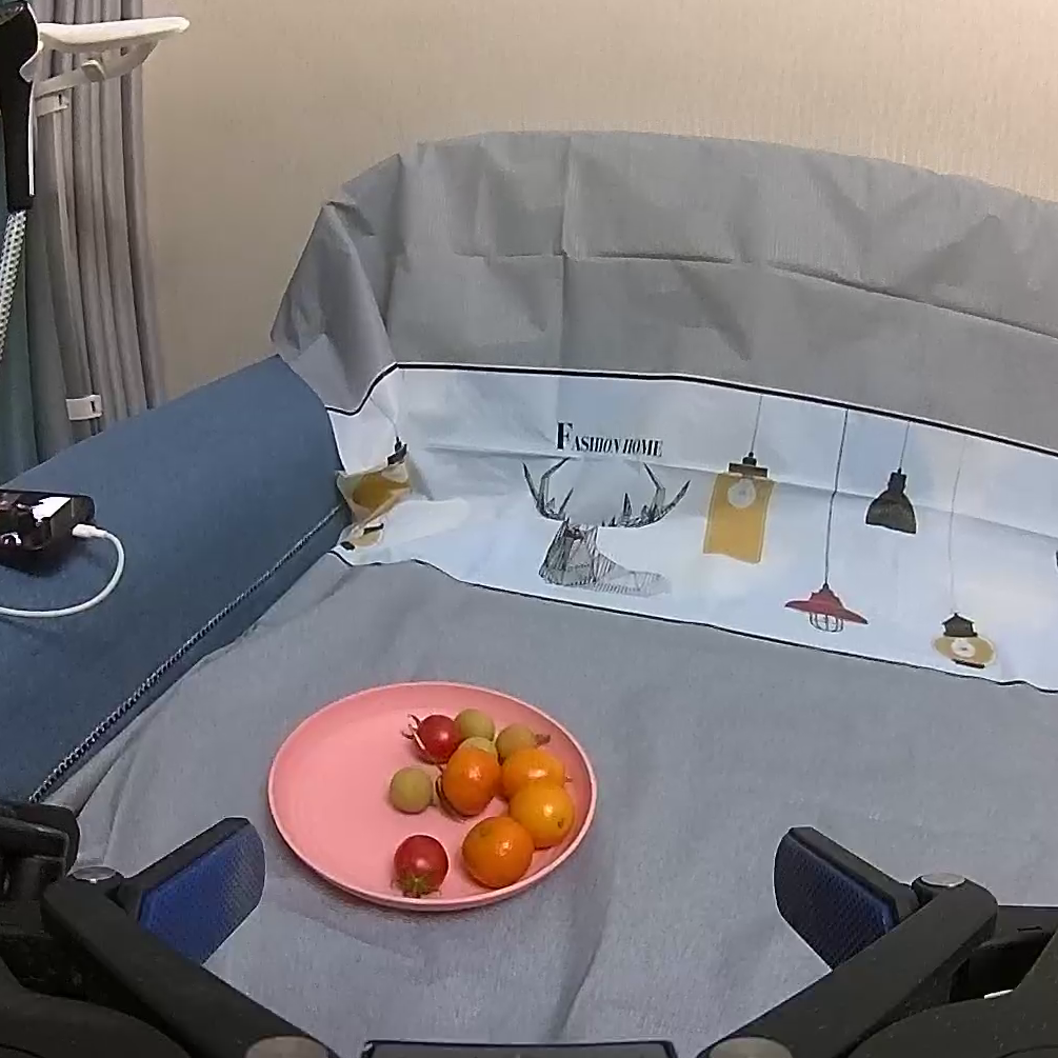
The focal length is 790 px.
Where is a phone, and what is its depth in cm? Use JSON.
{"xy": [4, 525], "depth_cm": 41.8}
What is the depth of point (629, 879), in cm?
43.2
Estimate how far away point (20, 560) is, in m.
0.407
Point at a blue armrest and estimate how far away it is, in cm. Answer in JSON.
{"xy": [221, 501], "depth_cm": 59.4}
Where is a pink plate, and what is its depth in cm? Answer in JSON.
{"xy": [332, 767], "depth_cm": 49.1}
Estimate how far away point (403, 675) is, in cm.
59.4
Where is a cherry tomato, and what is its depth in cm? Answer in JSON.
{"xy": [496, 849], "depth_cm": 41.3}
